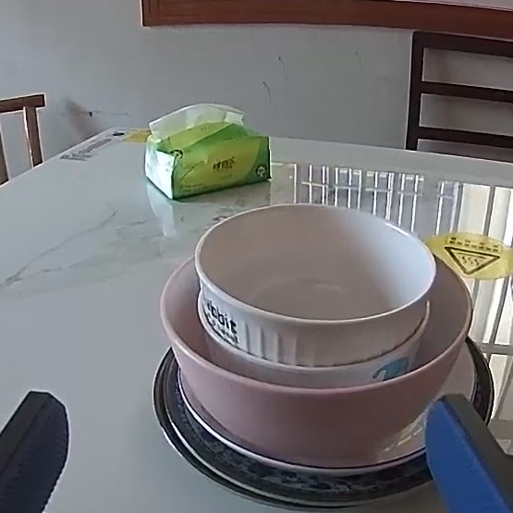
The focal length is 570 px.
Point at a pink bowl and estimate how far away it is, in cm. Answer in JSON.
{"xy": [312, 426], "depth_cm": 22.3}
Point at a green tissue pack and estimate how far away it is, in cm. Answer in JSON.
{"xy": [200, 151], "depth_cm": 65.3}
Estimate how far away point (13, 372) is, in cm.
37.5
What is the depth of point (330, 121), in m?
1.383
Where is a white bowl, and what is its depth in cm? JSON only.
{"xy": [302, 285], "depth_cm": 29.9}
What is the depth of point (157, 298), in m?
0.462
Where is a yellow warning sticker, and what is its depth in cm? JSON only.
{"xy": [472, 255], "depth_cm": 51.5}
